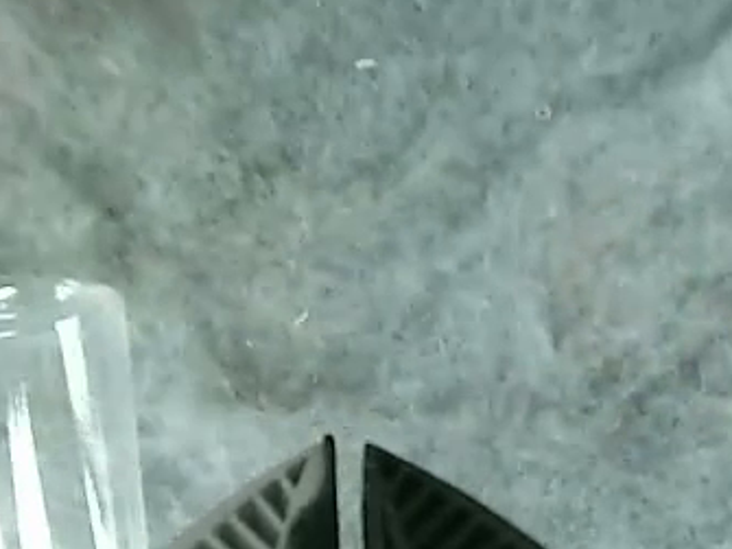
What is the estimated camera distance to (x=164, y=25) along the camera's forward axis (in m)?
0.180

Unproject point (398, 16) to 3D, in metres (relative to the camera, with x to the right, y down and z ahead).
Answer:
(0.006, -0.044, 0.174)

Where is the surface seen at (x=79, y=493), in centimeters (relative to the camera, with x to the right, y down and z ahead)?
(-5.5, 4.2, 19.3)

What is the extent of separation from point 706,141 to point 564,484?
0.218ft

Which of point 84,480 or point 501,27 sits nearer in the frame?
point 501,27

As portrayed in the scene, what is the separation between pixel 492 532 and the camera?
0.110 meters

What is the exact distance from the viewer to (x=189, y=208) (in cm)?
18.3

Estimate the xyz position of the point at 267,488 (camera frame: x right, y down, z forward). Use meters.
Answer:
(-0.012, 0.026, 0.121)

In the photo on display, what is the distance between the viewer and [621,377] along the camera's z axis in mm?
175

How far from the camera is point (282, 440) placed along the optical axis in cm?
18.6

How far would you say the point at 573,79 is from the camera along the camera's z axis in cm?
17.1

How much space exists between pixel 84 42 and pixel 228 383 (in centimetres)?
6.5

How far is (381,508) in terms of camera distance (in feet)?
0.392

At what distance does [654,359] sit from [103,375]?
0.336 feet

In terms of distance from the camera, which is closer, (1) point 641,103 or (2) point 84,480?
(1) point 641,103

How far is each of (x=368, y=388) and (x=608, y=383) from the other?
0.145 feet

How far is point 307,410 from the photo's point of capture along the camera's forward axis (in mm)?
185

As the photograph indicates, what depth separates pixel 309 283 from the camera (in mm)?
182

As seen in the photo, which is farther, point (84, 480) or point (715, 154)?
point (84, 480)

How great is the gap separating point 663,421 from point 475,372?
36 mm

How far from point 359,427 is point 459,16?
0.248ft
